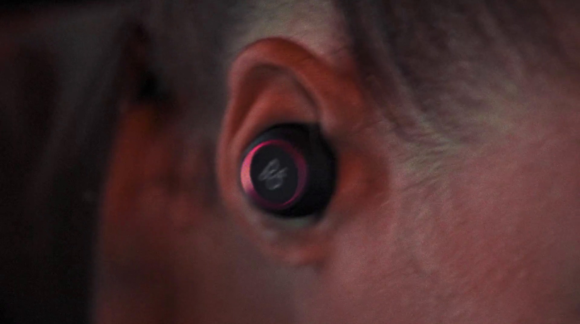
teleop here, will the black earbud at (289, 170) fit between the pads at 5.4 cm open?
yes

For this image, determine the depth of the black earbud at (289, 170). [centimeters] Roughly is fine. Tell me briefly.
It's 23 cm away.

